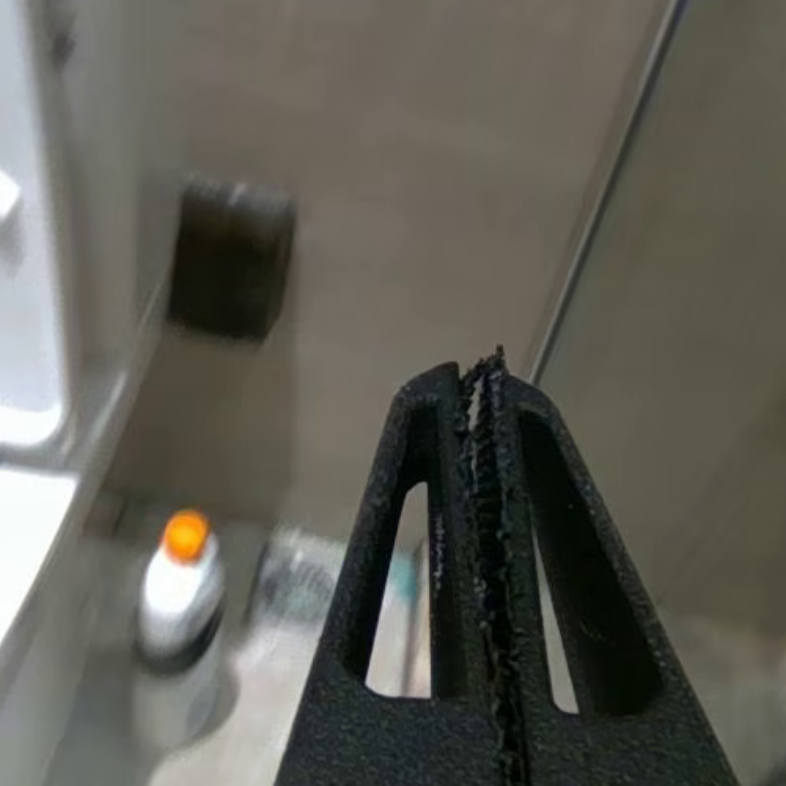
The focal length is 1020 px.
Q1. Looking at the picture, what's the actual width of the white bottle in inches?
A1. 2.6

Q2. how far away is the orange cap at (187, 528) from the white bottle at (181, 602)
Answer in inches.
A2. 2.3

